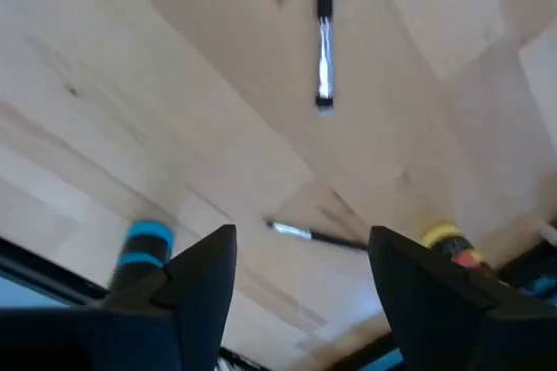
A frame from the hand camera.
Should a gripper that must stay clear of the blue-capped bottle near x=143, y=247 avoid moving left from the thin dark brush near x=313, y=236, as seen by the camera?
yes
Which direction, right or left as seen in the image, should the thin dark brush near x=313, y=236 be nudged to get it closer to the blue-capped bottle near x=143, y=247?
left
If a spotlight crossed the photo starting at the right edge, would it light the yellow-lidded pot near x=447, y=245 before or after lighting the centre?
before
